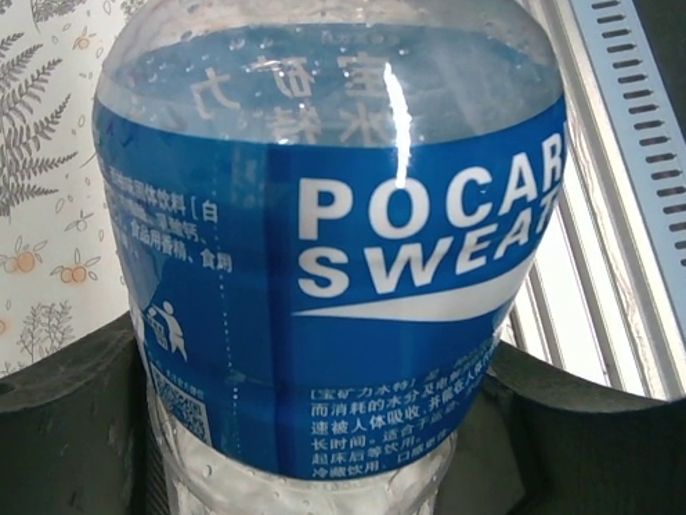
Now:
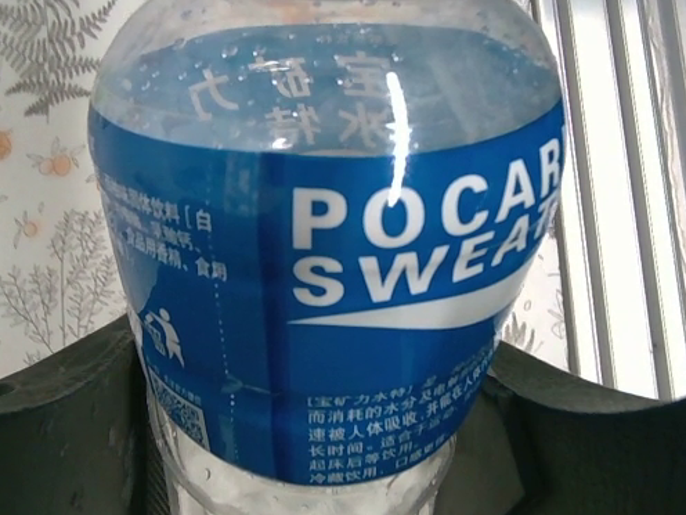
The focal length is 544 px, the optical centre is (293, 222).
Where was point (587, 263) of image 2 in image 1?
[531, 296]
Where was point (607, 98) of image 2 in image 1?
hidden
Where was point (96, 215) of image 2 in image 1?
[62, 305]
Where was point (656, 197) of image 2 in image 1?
[585, 226]
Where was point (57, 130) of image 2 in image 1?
[19, 229]
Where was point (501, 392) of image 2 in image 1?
on the gripper
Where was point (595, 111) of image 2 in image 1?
hidden
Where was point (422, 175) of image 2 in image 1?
moved
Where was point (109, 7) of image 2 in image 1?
[61, 110]
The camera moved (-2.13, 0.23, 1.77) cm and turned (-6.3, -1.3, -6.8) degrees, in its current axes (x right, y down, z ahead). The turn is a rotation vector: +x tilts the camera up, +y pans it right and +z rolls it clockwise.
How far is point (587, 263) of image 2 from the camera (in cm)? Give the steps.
Same point in image 1: (531, 296)
Lens distortion: small
Corrected for the turn = (531, 296) rotated by (6.3, 1.3, 6.8) degrees = (536, 265)
Shift in x = 536 - 587 = -51 px
Pixels from centre = 536 - 293 = 243 px
Depth = (focal length · move right - pixels from centre · move ahead) / shift = (544 · (-2.13) - 243 · 1.77) / (-51) = (-1158.72 - 430.11) / (-51) = -1588.83 / (-51) = 31.2 cm
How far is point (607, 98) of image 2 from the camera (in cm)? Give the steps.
Same point in image 1: hidden, so can't triangulate
Depth ≈ 31.5 cm
